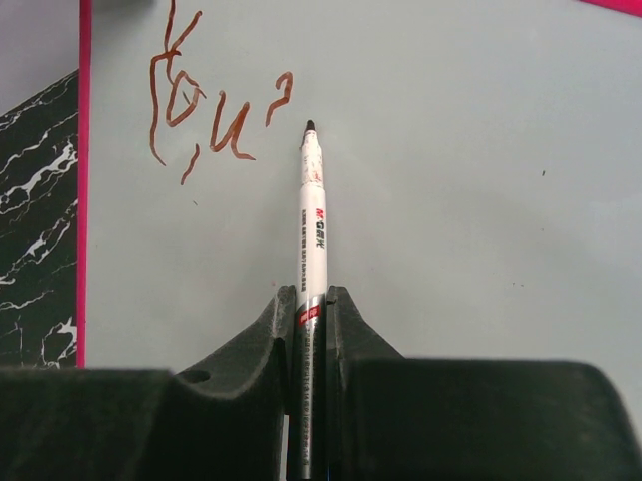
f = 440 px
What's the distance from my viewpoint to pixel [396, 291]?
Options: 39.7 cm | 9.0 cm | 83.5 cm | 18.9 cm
18.9 cm
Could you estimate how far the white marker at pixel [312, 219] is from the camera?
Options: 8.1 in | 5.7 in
5.7 in
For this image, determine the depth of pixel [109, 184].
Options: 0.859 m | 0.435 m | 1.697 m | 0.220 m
0.220 m
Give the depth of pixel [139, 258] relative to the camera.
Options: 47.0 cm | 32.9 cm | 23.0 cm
23.0 cm
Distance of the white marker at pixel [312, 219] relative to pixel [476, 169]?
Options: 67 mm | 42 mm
67 mm
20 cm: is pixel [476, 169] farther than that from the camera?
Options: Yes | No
No
